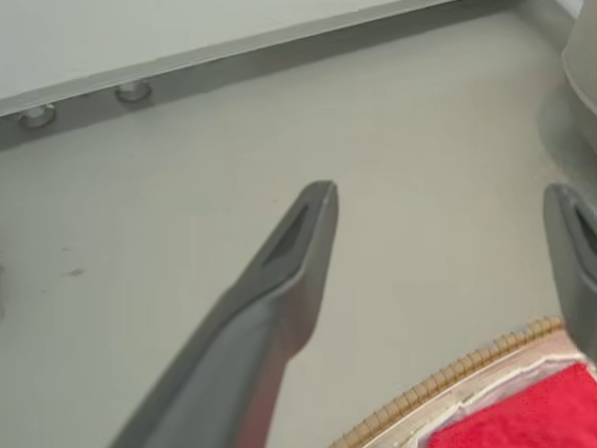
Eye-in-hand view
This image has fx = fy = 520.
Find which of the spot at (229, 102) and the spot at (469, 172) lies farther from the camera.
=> The spot at (229, 102)
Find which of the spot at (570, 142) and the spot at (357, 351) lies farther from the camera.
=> The spot at (570, 142)
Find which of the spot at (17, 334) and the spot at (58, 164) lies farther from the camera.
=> The spot at (58, 164)
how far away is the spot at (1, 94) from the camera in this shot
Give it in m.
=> About 0.552 m
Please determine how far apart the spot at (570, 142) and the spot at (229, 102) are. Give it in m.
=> About 0.421 m
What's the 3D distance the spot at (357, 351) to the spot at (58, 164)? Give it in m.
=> About 0.379 m
